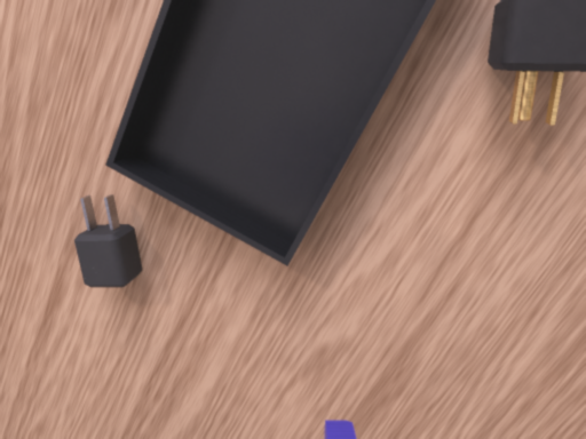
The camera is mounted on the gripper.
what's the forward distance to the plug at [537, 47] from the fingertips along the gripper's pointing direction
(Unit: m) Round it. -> roughly 0.08 m
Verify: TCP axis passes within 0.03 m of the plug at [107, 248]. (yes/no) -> no
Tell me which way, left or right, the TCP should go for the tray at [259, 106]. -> right
